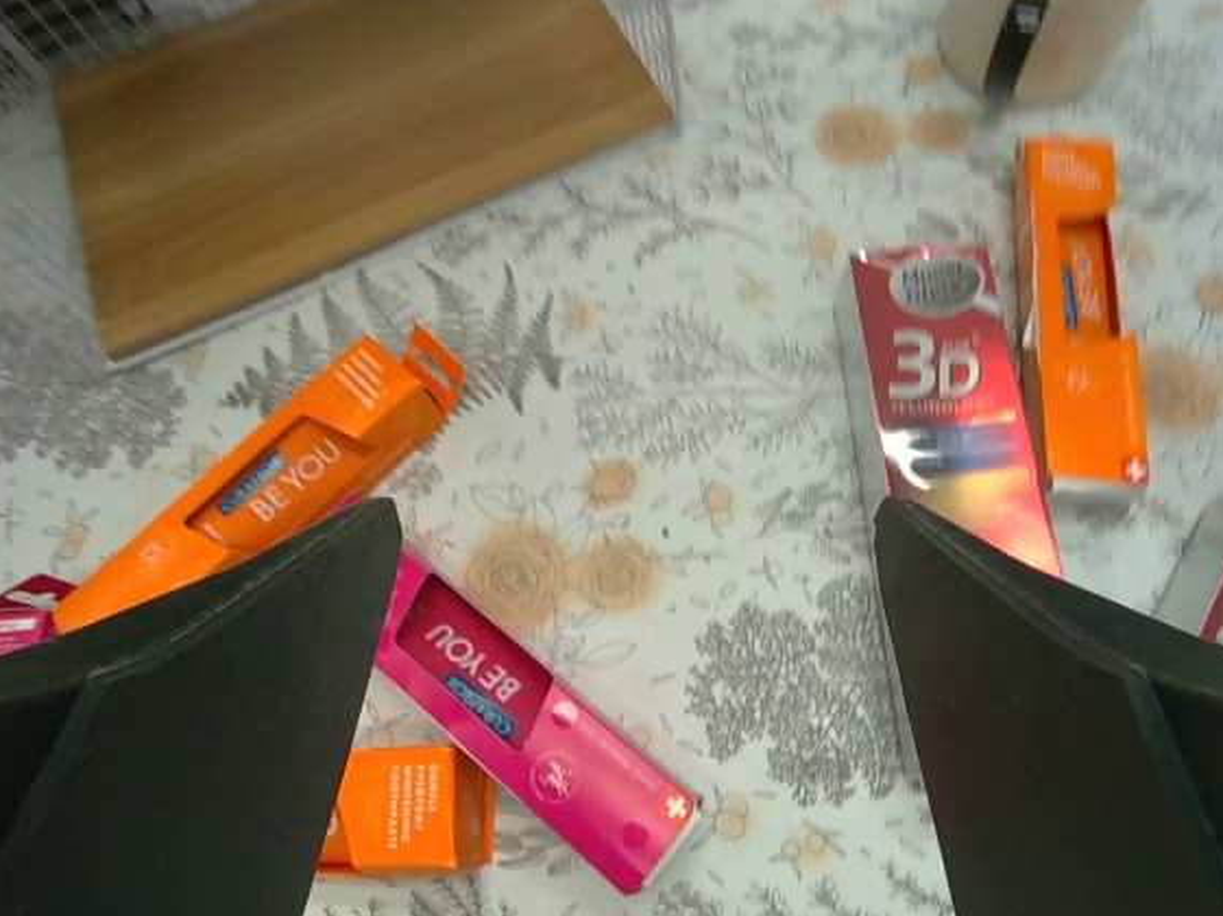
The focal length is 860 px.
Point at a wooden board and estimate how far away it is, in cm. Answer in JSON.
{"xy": [256, 149], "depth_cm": 43.0}
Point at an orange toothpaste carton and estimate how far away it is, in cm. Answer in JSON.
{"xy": [1084, 382], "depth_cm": 32.2}
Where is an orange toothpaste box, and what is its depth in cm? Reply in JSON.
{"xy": [415, 808], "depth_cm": 27.8}
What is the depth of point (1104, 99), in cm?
41.4
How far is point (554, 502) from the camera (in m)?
0.36
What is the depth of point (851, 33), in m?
0.44
